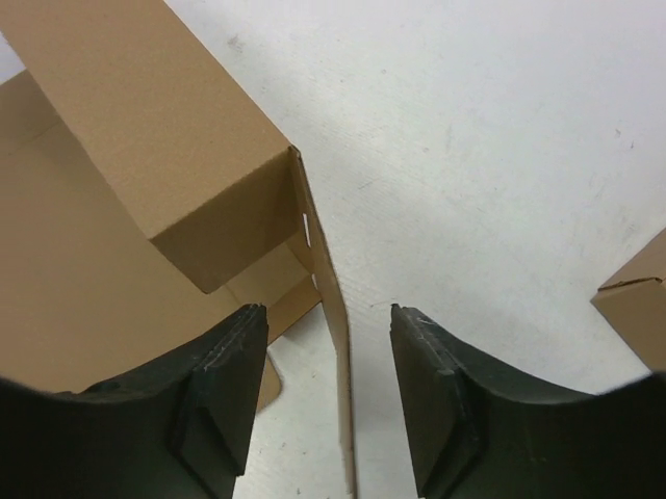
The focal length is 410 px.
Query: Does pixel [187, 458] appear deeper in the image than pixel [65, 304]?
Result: no
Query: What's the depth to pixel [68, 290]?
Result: 32.1 centimeters
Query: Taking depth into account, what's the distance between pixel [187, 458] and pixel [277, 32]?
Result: 39.1 centimeters
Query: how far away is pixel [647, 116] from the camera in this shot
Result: 35.5 centimeters
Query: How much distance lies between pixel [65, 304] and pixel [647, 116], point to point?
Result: 51.3 centimeters
